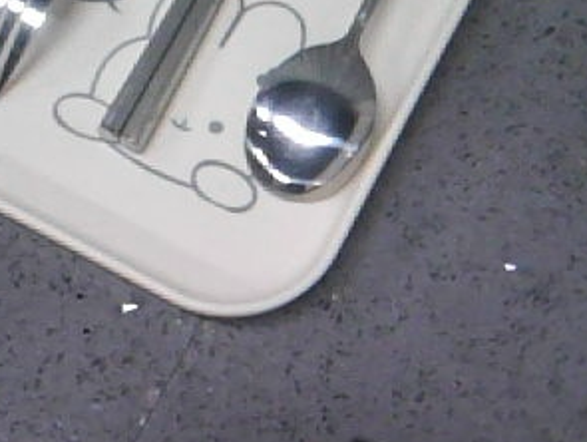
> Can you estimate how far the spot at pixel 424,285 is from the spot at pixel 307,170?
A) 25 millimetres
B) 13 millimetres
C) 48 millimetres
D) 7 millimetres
C)
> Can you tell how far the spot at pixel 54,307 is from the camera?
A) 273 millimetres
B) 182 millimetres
A)
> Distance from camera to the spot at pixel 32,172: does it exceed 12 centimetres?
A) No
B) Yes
B)
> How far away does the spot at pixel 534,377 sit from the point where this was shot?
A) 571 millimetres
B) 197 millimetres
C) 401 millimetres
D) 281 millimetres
D)
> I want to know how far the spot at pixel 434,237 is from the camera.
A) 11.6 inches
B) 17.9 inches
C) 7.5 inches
A)
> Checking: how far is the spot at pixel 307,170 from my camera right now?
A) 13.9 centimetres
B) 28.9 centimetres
B)
